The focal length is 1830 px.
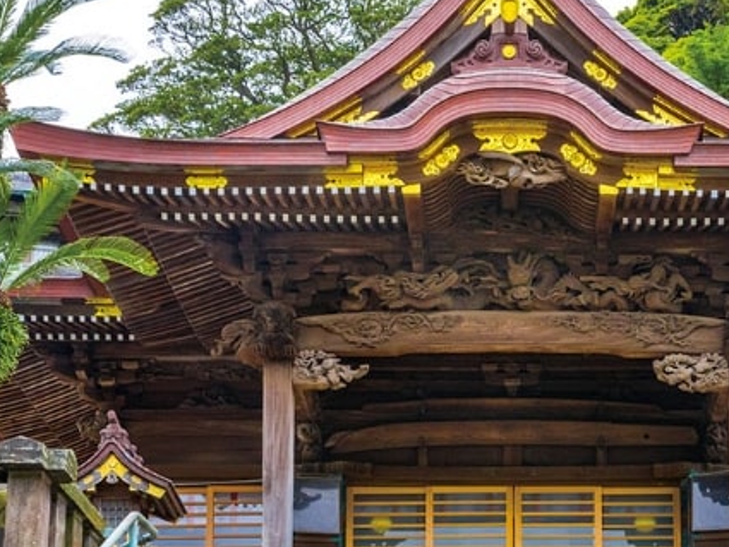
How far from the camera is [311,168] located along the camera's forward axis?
14173 mm

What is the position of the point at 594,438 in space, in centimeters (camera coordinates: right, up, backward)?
(214, -154, -1690)

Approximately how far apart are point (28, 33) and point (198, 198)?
1869mm

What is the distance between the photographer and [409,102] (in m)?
16.0

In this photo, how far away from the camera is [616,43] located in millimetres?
15650

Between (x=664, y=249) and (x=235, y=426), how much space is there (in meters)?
4.78

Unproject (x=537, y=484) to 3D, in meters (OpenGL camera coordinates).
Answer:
(1.61, -1.97, -16.95)

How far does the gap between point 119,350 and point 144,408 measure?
79 centimetres

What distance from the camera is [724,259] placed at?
49.7 feet

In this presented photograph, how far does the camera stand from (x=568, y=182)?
14387 mm

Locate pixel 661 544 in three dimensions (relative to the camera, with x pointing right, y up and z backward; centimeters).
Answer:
(275, -252, -1678)

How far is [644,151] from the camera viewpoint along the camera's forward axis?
1379 centimetres

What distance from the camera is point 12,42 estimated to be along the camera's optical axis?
43.4 ft

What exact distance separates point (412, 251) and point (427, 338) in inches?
31.0

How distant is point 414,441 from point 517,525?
1.24 m

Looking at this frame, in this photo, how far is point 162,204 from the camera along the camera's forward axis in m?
14.6

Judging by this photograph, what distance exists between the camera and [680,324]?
15216 mm

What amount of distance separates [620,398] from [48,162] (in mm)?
6275
